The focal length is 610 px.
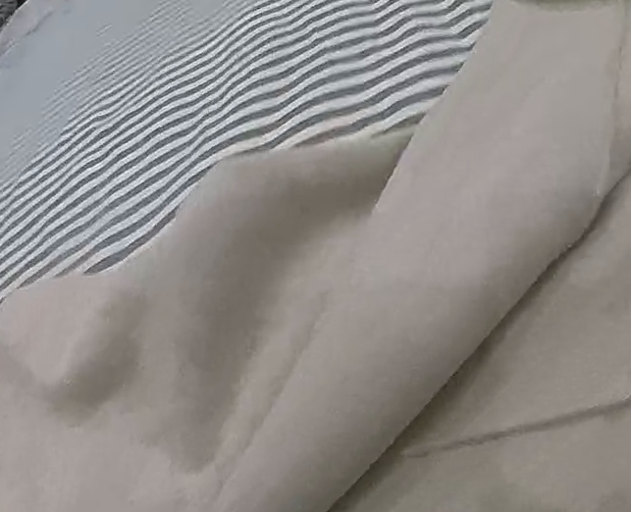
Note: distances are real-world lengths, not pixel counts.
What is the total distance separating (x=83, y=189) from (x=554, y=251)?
1.193ft

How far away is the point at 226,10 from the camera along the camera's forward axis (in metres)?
0.526

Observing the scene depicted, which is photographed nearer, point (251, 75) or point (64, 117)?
point (251, 75)

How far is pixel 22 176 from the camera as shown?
0.542 m

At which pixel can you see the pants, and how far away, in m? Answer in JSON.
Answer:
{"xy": [514, 354], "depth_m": 0.202}

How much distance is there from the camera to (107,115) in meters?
0.510

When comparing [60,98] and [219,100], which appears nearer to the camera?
[219,100]

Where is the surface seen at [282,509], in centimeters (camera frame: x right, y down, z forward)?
(-1.1, 8.5, 18.8)

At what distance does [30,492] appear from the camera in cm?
28.9

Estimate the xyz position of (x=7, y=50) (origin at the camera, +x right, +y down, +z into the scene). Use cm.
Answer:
(-58.0, -42.7, 100.7)

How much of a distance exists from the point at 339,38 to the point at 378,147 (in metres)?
0.164

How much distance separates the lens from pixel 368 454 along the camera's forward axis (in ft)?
0.639

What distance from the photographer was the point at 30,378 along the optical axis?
0.326 meters

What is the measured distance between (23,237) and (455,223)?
14.94 inches

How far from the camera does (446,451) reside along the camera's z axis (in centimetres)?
19.6

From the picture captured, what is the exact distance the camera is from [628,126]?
218 mm

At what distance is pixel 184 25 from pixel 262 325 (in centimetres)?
40.7

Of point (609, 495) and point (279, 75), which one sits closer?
point (609, 495)
